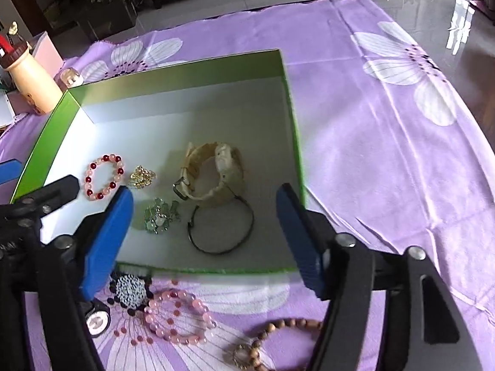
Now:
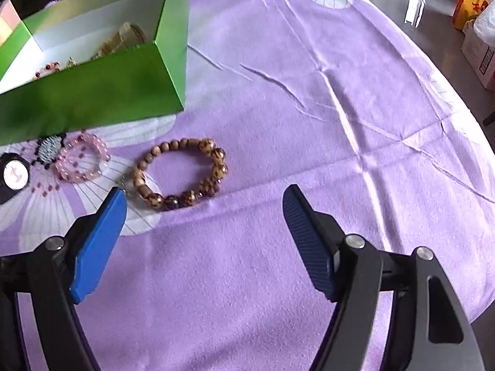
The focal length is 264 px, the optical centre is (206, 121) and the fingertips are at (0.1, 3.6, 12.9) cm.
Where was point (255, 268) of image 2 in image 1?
out of view
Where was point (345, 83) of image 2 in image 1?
[449, 247]
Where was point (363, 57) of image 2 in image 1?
[465, 206]
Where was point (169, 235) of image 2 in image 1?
out of view
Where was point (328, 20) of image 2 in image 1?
[437, 147]
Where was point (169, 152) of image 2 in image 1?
[283, 328]
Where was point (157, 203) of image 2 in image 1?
out of view
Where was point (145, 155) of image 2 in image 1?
[259, 331]
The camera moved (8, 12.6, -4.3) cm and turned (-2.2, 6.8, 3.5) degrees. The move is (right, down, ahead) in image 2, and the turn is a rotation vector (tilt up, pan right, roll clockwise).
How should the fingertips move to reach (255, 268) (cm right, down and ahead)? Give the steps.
In image 1: out of view, so can't triangulate
Estimated depth ~ 13.9 cm
Right of the camera ~ 3.0 cm
Down from the camera ~ 8.9 cm
From the fingertips = (right, down, depth) - fingertips = (3.0, 8.9, 13.9) - (0.1, 3.6, 12.9) = (2.9, 5.3, 1.0) cm
Between the fingers? no
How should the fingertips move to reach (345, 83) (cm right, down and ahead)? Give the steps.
In image 1: (449, 247)
Lens distortion: too large to triangulate
Estimated depth ~ 20.9 cm
Right of the camera ~ 12.4 cm
Down from the camera ~ -3.4 cm
From the fingertips = (right, down, depth) - fingertips = (12.4, -3.4, 20.9) - (0.1, 3.6, 12.9) = (12.3, -7.0, 8.0) cm
Between the fingers? no
